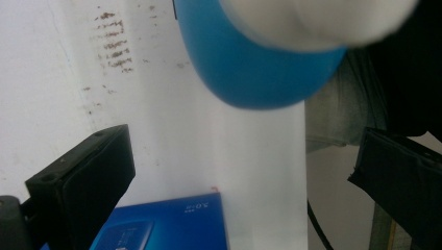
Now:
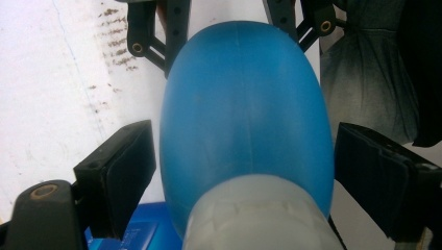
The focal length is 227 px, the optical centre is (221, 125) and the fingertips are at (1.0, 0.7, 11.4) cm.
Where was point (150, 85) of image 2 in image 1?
[145, 88]
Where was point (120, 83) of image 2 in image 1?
[115, 85]
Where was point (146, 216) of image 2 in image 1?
[140, 215]
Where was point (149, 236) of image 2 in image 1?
[146, 235]
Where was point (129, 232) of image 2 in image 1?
[125, 232]
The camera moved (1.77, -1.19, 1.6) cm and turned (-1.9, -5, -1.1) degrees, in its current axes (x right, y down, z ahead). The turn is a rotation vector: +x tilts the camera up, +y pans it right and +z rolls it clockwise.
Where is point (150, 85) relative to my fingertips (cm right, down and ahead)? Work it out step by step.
Match in image 1: (145, 88)
Lens distortion: small
Without the rotation = (145, 88) rotated by (1.9, 5, 1.1) degrees = (167, 80)
Parallax in x = 167 - 150 = 17 px
Pixels from centre = 167 - 221 = -54 px
Depth = (focal length * move right - pixels from centre * move ahead) / parallax = (227 * 1.77 - (-54) * 1.6) / 17 = (401.79 - (-86.4)) / 17 = 488.19 / 17 = 28.7 cm
Right of the camera = (x - centre x) * depth / focal length = (150 - 221) * 28.7 / 227 = -9.0 cm
Down from the camera = (y - centre y) * depth / focal length = (85 - 125) * 28.7 / 227 = -5.1 cm
Offset = (right, down, depth) - fingertips = (-9.0, -5.1, 28.7) - (1.0, 0.7, 11.4) = (-10.0, -5.8, 17.3) cm
Between the fingers? no
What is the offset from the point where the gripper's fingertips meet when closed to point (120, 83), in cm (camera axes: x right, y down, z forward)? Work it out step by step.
Match in image 1: (115, 85)
Lens distortion: small
Without the rotation = (115, 85) rotated by (1.9, 5, 1.1) degrees = (138, 77)
Parallax in x = 138 - 120 = 18 px
Pixels from centre = 138 - 221 = -83 px
Depth = (focal length * move right - pixels from centre * move ahead) / parallax = (227 * 1.77 - (-83) * 1.6) / 18 = (401.79 - (-132.8)) / 18 = 534.59 / 18 = 29.7 cm
Right of the camera = (x - centre x) * depth / focal length = (120 - 221) * 29.7 / 227 = -13.2 cm
Down from the camera = (y - centre y) * depth / focal length = (83 - 125) * 29.7 / 227 = -5.5 cm
Offset = (right, down, depth) - fingertips = (-13.2, -5.5, 29.7) - (1.0, 0.7, 11.4) = (-14.2, -6.2, 18.3) cm
Between the fingers? no
